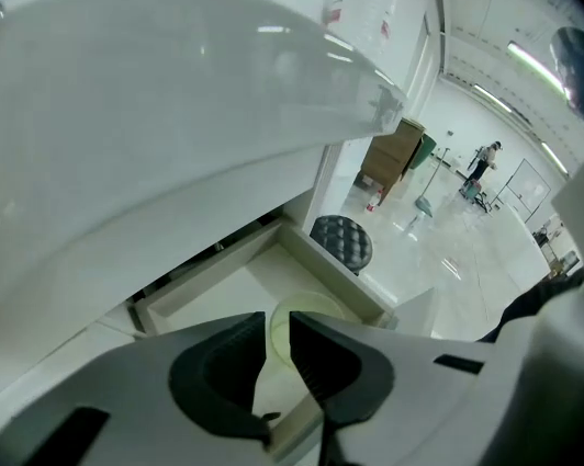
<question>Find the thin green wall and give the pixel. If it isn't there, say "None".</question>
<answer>None</answer>
